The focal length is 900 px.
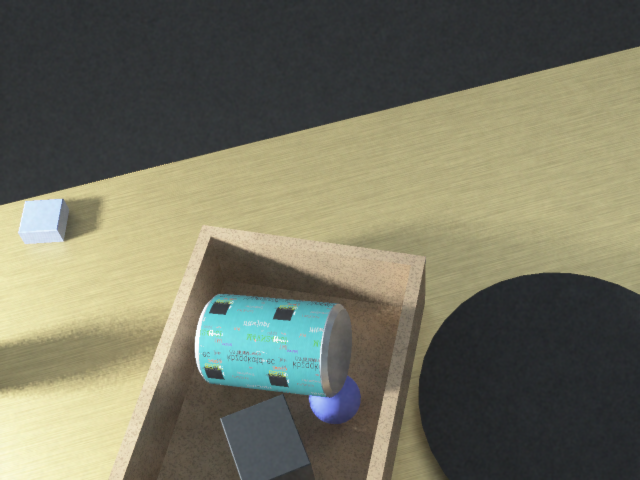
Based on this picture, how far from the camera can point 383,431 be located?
673mm

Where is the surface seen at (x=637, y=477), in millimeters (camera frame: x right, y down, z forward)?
(249, 186, 705)

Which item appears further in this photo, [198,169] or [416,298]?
[198,169]

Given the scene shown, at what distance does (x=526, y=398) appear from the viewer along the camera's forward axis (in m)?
0.754

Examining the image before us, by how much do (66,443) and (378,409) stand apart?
26.9cm

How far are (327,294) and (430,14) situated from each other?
1.307m

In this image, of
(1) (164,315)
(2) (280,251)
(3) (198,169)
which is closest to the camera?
(2) (280,251)

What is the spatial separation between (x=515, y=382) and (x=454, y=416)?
0.064 meters

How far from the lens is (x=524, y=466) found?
72.1cm

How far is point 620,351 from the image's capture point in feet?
2.529

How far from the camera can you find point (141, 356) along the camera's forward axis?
2.671ft

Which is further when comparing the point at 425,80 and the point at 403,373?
the point at 425,80

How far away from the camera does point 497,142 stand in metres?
0.922

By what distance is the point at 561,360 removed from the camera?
0.771 m

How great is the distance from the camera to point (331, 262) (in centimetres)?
78.1

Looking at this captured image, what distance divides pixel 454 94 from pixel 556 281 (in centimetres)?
26.2

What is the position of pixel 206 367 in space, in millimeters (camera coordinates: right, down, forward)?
(-89, 101, 708)
